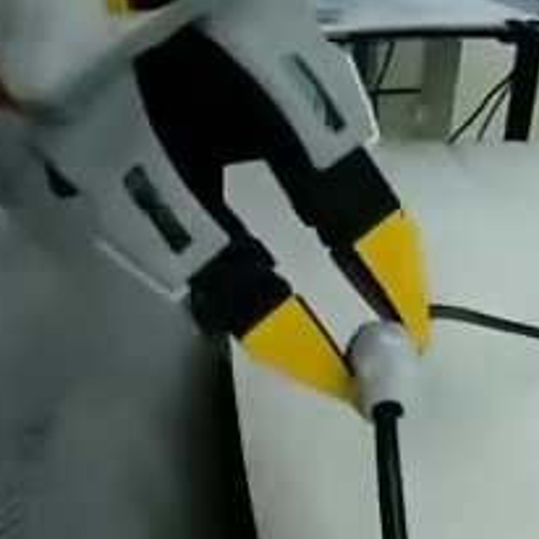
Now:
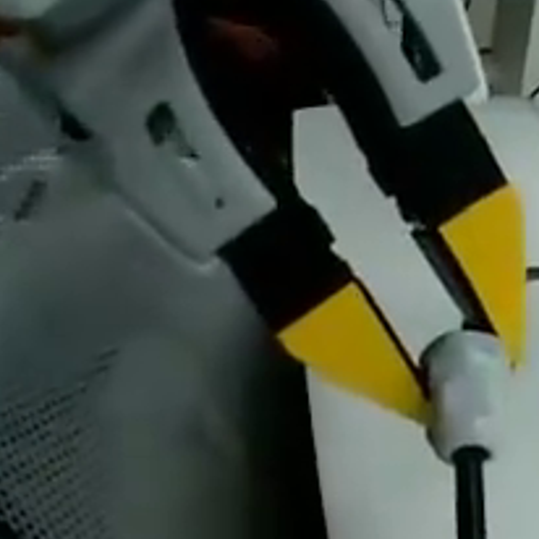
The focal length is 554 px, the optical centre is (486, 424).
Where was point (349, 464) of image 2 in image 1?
[278, 502]
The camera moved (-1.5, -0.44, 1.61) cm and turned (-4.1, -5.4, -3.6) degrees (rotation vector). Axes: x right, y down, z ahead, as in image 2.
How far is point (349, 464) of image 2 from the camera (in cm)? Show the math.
In image 1: (278, 502)
Lens distortion: too large to triangulate
Depth by eye: about 23.7 cm
